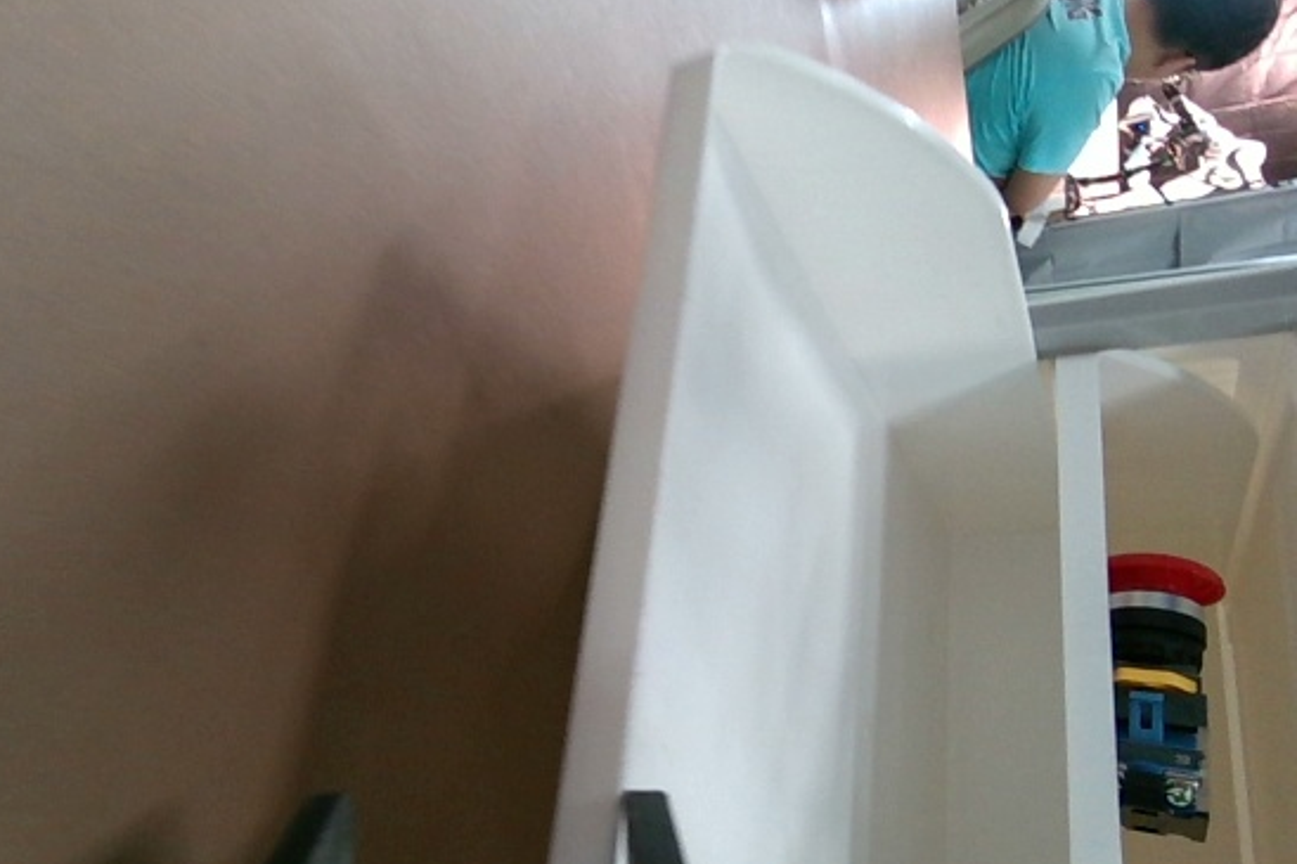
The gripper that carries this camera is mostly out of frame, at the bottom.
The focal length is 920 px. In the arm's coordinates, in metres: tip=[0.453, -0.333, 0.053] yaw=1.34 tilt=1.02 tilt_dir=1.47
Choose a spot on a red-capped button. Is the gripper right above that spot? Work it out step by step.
Red-capped button: at (1160, 685)
Where the gripper would land: (489, 840)
Error right in the picture ≈ 0.174 m
Error up in the picture ≈ 0.008 m
Picture right, in the arm's axes = (cos(yaw), sin(yaw)) = (cos(1.34), sin(1.34)) = (0.229, 0.973)
Picture up, in the arm's axes = (-sin(yaw), cos(yaw)) = (-0.973, 0.229)
Move = error right × picture right + error up × picture up = 0.174 × (0.229, 0.973) + 0.008 × (-0.973, 0.229) = (0.032, 0.171) m
Target = tip + move = (0.453, -0.333) + (0.032, 0.171) = (0.485, -0.162) m
Length of the move = √(0.032² + 0.171²) = 0.174 m
Lined up (within 0.02 m)? 0.174 ≥ 0.02, so no
